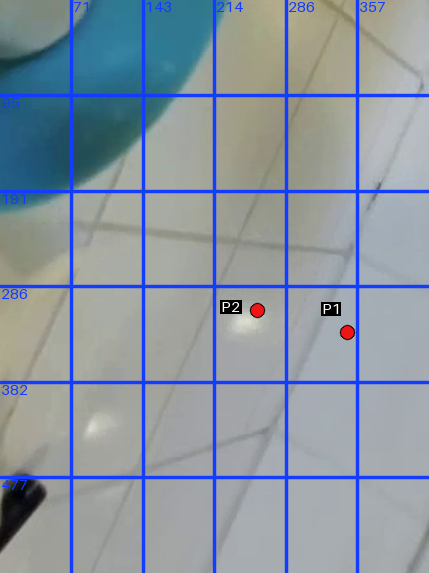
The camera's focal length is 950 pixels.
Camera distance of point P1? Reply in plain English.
The photo places point P1 at a depth of 553 mm.
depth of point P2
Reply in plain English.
The depth at point P2 is 474 mm.
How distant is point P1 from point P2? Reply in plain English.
In the real scene, point P2 and point P1 are separated by 98 mm, point to point.
